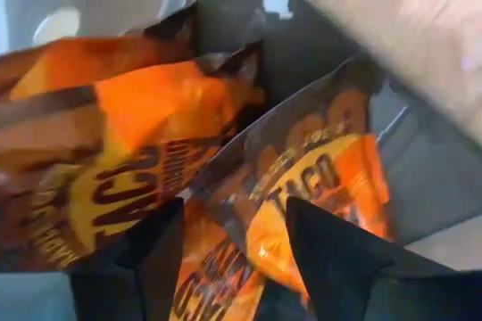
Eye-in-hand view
> The gripper must shift which way to line up with the orange-brown packet at (70, 62), left or right?
left
